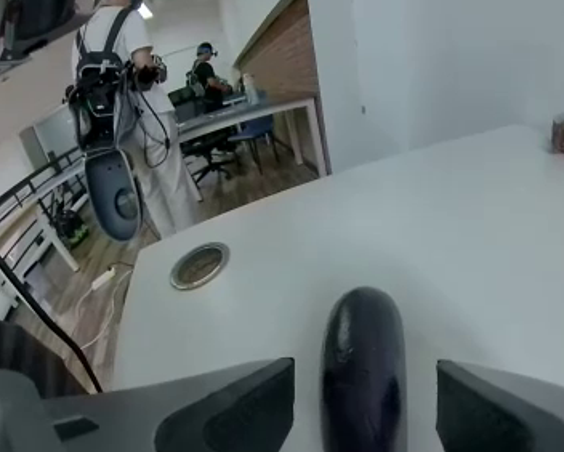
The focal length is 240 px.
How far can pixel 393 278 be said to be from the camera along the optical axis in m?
0.18

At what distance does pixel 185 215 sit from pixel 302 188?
1.71m

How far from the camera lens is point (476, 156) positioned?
0.31 meters

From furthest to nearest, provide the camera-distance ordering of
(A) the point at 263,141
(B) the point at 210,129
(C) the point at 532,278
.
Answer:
(A) the point at 263,141 > (B) the point at 210,129 > (C) the point at 532,278

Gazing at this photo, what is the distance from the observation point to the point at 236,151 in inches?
159.96

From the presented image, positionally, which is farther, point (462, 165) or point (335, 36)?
point (335, 36)

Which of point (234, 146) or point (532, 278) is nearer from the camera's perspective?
point (532, 278)

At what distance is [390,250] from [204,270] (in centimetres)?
19.0

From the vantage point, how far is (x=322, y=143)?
209.0 centimetres

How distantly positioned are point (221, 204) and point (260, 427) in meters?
2.73

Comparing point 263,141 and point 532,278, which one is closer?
point 532,278

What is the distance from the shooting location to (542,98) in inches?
12.50

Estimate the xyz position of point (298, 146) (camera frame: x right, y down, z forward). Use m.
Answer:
(0.183, -0.998, 3.005)

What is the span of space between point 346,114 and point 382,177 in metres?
0.83

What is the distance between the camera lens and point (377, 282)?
0.18 metres

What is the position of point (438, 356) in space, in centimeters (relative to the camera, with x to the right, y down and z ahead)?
(9.2, 8.2, 11.4)

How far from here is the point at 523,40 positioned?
12.10 inches

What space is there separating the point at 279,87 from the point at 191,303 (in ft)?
10.55

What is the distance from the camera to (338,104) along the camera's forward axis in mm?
1060

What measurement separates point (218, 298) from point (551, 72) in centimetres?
76.9

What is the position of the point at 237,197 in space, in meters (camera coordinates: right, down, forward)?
(-0.484, -0.304, 2.717)

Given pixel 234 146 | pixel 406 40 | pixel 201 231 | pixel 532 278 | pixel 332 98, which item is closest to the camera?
pixel 532 278

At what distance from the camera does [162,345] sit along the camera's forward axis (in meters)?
0.20
